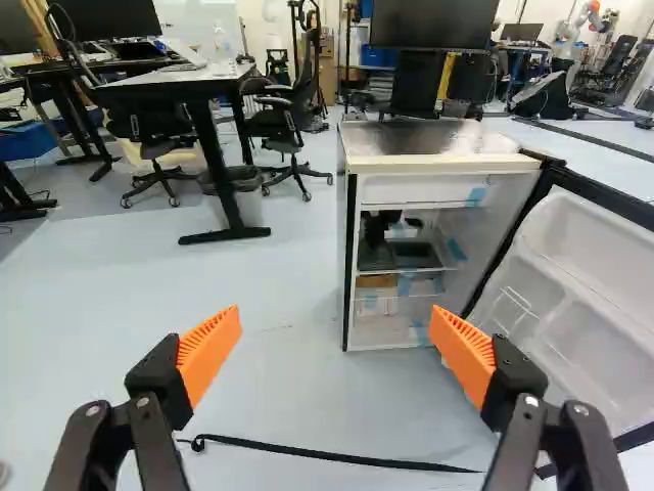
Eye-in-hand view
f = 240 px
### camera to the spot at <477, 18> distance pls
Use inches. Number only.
98.3

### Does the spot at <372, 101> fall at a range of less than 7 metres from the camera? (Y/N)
Y.

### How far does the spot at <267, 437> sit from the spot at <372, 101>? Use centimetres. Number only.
505.3

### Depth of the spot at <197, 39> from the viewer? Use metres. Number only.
3.267

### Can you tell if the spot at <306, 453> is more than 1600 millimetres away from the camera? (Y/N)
N.

